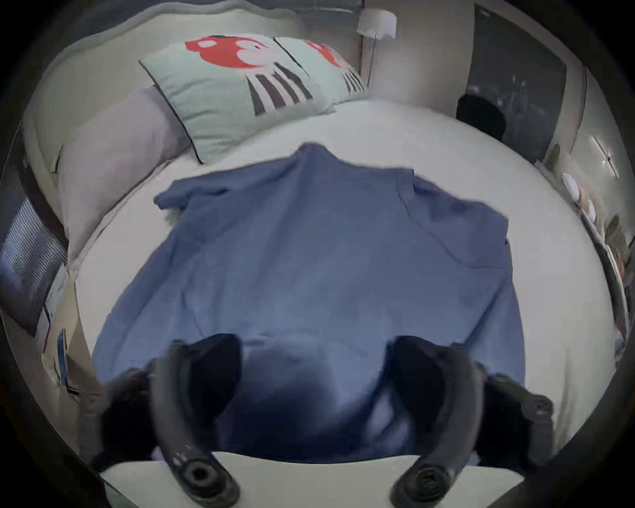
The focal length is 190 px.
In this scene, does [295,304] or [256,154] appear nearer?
[295,304]

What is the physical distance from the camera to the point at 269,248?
141mm

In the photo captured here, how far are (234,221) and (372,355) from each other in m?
0.154

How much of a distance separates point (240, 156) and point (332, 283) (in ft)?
0.882

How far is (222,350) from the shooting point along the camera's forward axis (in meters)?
0.078

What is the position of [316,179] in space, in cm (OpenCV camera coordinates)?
(-0.2, -7.8, 19.0)

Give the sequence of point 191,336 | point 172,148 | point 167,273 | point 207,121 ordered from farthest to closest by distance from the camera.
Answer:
1. point 172,148
2. point 207,121
3. point 167,273
4. point 191,336

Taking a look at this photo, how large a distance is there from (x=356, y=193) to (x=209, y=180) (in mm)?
167

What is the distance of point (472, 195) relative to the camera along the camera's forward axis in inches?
8.09

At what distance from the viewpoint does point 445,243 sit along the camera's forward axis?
0.479 ft

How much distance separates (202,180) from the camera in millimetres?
183

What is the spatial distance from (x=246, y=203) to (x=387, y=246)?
0.135 m

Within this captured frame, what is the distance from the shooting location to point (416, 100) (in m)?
1.605

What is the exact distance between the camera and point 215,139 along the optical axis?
0.849 ft

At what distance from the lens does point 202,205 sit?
168 mm

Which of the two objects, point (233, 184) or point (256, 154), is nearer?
point (233, 184)

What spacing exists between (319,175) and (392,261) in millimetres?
122

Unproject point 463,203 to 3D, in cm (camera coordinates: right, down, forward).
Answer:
(16.0, -5.5, 16.2)

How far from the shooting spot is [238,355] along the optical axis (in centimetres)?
9.3

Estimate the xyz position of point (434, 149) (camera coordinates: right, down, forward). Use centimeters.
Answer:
(24.0, -21.5, 30.0)

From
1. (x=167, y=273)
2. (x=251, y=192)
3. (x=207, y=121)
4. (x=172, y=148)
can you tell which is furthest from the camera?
(x=172, y=148)

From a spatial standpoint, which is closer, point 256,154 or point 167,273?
point 167,273
